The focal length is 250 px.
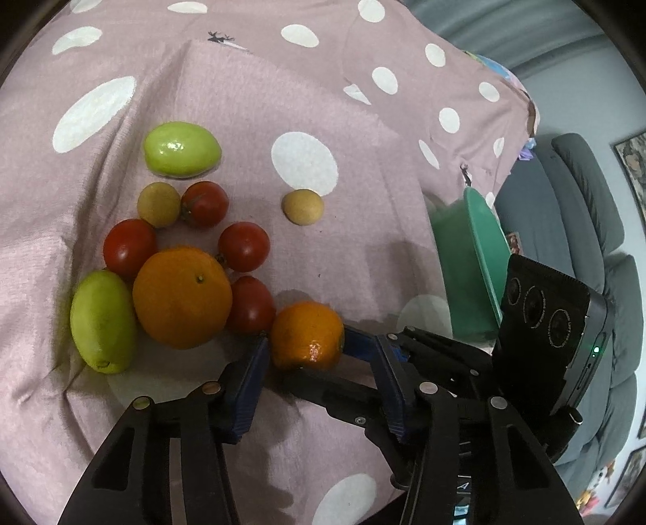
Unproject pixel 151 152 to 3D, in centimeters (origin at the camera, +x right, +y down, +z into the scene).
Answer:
(-9.2, -6.7, 10.0)

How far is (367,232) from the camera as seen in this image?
0.699 ft

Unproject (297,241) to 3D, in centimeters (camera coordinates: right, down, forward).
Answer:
(-1.7, -2.4, 17.4)

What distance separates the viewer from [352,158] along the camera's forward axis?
0.235m

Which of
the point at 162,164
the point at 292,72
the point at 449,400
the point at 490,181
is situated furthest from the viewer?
the point at 490,181

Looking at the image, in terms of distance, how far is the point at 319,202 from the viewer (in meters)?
0.169

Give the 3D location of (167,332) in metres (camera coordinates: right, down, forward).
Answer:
(-0.060, 0.022, 0.082)

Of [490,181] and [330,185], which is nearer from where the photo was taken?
[330,185]

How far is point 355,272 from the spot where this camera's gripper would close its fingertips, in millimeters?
80

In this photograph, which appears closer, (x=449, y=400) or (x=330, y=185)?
(x=449, y=400)

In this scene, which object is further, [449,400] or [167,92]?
[167,92]

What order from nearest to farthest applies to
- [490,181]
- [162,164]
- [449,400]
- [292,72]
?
1. [449,400]
2. [162,164]
3. [292,72]
4. [490,181]

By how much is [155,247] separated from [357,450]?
17.3cm

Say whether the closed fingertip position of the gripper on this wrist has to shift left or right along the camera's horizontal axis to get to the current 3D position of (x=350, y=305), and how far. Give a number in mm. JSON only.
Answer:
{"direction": "right", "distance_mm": 22}

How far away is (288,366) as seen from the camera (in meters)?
0.115

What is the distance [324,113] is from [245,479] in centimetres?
30.0

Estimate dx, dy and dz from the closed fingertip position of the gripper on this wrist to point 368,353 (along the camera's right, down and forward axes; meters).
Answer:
(0.029, 0.013, 0.015)

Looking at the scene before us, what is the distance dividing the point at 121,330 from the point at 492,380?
0.626 ft

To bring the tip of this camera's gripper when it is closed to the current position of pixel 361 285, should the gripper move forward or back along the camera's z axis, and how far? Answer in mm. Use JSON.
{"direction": "forward", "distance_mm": 64}

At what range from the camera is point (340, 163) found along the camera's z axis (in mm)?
225

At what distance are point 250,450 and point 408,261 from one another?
19.4 cm

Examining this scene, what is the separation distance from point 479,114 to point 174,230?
71.6cm

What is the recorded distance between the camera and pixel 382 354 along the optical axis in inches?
3.92

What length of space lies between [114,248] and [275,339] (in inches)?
3.59

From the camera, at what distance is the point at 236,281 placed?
0.126m

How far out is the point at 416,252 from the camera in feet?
0.726

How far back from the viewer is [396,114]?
1.234 feet
